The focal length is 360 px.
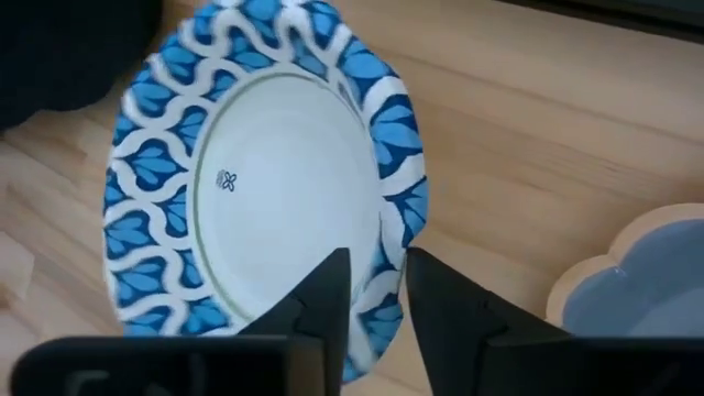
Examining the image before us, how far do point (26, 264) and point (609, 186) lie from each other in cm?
40.0

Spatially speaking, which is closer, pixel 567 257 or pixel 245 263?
pixel 567 257

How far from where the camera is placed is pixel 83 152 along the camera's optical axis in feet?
0.85

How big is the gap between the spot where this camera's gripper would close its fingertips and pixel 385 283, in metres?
0.006

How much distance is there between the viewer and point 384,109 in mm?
112

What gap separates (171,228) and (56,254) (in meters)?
0.15

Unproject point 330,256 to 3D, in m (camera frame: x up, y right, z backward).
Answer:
(-0.015, -0.005, -0.098)

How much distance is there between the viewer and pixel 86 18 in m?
0.22

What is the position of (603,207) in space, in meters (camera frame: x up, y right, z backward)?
(-0.002, 0.108, -0.151)

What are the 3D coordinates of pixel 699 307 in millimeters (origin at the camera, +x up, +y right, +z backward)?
(-41, 137, -140)

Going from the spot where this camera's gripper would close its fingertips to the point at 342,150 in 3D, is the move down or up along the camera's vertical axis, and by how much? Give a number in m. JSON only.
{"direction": "up", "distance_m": 0.043}

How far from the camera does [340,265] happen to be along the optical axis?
9.1cm

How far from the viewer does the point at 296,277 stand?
0.600ft

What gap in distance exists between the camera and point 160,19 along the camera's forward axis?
0.742 ft

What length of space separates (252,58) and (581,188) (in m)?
0.16

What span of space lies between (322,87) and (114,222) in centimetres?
13.2

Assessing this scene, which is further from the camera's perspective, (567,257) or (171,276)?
(171,276)

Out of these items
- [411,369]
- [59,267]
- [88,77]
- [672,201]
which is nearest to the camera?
[672,201]

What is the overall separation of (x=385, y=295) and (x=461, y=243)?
0.07m

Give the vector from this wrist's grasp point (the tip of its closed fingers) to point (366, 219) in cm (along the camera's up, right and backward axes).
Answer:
(1.1, -0.2, -5.3)

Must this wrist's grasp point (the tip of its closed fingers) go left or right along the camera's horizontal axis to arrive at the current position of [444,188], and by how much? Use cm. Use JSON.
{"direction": "right", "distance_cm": 3.6}

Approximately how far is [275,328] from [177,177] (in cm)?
16.9

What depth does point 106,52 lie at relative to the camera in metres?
0.22

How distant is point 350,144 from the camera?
6.49 inches

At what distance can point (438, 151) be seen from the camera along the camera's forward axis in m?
0.17

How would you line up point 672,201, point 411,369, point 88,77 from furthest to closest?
point 88,77, point 411,369, point 672,201

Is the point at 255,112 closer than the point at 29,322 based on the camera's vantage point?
Yes
